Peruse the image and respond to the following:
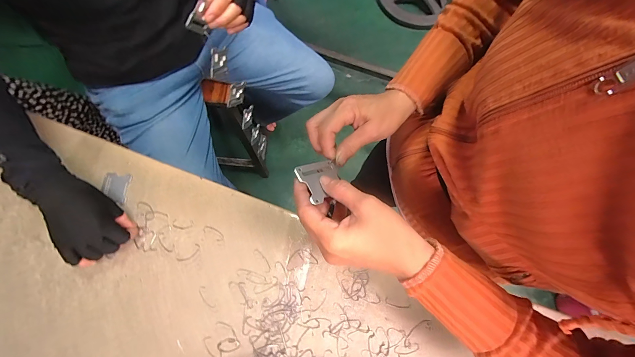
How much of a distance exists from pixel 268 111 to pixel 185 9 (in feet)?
1.57

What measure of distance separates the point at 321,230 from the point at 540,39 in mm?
203

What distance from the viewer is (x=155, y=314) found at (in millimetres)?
423

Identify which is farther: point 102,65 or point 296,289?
point 102,65

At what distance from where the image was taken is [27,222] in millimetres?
455

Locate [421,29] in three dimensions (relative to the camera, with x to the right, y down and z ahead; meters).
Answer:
(0.606, -0.871, 1.672)

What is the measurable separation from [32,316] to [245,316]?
0.31 meters

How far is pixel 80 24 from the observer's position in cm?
45.4

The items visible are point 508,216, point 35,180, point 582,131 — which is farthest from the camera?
point 35,180

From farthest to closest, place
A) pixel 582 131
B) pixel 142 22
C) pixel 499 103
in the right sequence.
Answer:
pixel 142 22 → pixel 499 103 → pixel 582 131

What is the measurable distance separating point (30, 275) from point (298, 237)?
16.28 inches

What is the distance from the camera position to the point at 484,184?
0.766 feet

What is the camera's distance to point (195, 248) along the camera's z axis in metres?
0.45

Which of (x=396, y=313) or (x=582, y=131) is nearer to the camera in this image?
(x=582, y=131)

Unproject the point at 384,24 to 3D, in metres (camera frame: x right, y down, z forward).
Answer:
(0.393, -0.900, 1.675)

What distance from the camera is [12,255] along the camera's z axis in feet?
1.46

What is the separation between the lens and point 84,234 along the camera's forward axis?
377 mm

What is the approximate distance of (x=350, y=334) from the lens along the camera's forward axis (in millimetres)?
422

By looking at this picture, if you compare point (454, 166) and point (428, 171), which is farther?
point (428, 171)

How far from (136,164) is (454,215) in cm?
49.6

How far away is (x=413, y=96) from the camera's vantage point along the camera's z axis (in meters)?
0.33

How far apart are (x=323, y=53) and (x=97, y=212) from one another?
0.98 m

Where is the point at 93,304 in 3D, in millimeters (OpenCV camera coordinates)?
(-333, 187, 424)
